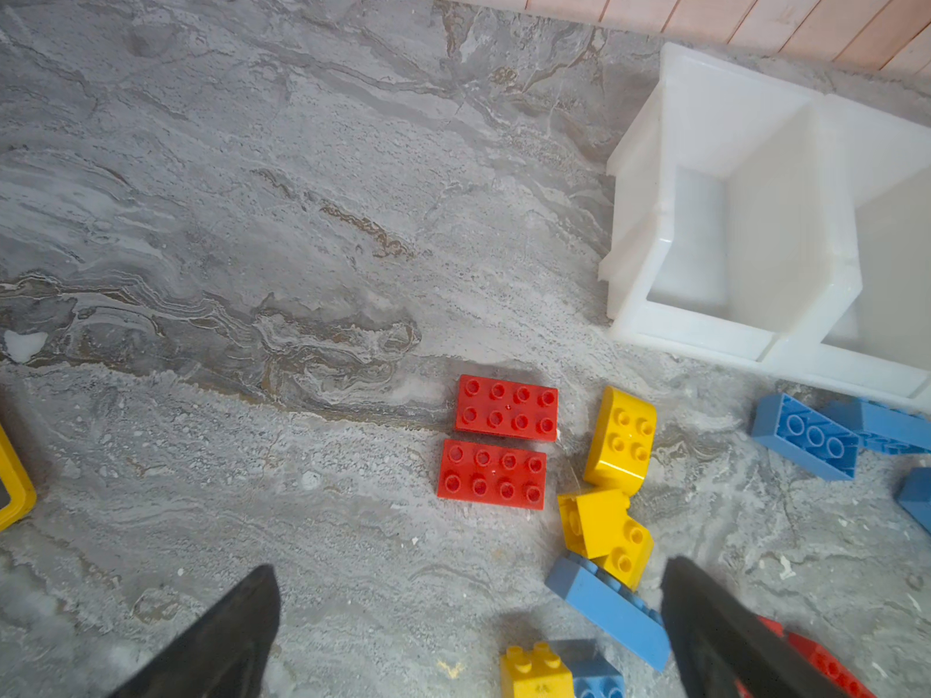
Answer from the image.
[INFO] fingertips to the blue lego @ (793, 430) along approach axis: 0.162 metres.
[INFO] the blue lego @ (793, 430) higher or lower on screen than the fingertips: Higher.
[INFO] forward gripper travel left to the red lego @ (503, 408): 0.145 metres.
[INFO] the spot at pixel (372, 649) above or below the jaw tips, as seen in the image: Below.
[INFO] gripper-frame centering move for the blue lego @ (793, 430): 0.230 metres to the right, then 0.077 metres down.
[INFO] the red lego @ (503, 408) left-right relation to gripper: Right.
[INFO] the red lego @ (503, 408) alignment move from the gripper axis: 0.023 metres to the right, then 0.048 metres down.
